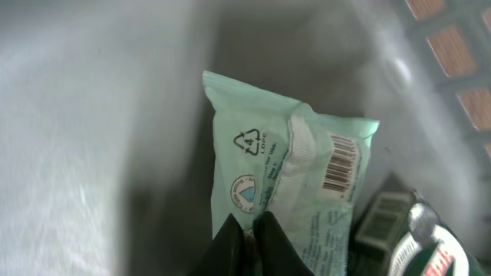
[request] With x growing to the right, is centre_x minus the black barcode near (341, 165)'s x less than zero?
[reply] yes
[request] Pushed sideways the short way to the frame's border, which border does the black barcode hit, left or right?
[reply] right
